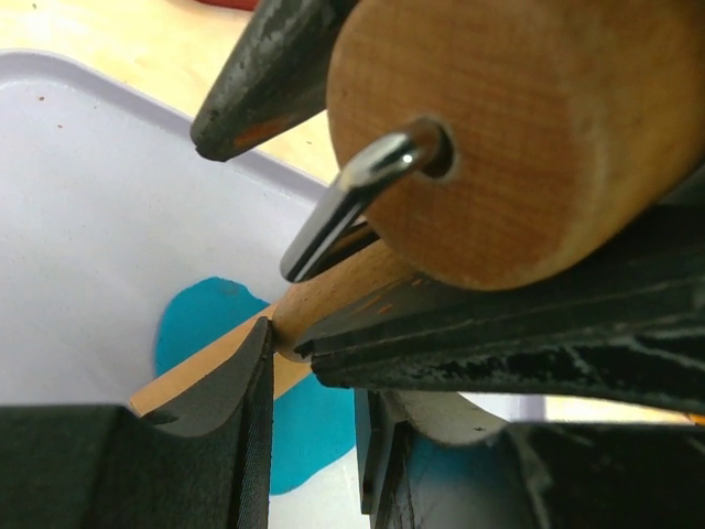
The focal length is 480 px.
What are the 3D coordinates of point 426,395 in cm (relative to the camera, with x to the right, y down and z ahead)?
(1.4, 2.5, 9.1)

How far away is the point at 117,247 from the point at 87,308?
0.091 feet

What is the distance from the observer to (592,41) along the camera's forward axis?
0.036m

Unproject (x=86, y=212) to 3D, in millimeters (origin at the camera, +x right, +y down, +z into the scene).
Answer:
(-109, -21, 188)

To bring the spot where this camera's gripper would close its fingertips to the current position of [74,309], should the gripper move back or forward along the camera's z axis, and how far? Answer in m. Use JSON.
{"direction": "forward", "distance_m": 0.024}

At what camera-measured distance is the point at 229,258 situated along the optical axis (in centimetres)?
21.2

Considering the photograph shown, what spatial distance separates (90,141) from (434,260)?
0.199 meters

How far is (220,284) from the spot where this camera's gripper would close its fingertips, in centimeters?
7.4

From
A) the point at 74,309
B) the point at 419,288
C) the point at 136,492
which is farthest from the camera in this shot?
the point at 74,309

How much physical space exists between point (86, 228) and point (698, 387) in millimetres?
202

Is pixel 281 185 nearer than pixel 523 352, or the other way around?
pixel 523 352

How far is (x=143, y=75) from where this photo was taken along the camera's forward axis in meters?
0.226

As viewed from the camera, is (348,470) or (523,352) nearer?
(523,352)

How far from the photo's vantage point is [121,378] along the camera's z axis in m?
0.172

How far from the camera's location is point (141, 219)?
19.8 cm

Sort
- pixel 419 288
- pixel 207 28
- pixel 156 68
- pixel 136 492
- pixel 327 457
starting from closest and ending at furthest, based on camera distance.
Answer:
pixel 136 492 → pixel 419 288 → pixel 327 457 → pixel 156 68 → pixel 207 28

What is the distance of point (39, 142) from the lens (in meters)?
0.188

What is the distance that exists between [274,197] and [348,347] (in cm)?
18.3

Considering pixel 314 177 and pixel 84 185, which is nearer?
pixel 84 185

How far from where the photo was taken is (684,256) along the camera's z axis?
0.036 metres

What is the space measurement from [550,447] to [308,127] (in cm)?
25.0

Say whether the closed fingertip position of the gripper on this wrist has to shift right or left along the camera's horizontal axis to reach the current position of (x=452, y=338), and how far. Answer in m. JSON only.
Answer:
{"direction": "right", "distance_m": 0.020}

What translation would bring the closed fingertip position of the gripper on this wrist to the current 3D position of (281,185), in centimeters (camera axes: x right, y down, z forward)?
(-2.7, -5.9, 9.2)

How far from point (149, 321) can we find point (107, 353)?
1.9 cm

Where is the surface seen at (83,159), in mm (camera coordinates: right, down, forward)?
(-115, -45, 195)

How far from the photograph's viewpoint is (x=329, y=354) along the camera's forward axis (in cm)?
6.5

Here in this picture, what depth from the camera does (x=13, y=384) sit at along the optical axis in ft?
0.508
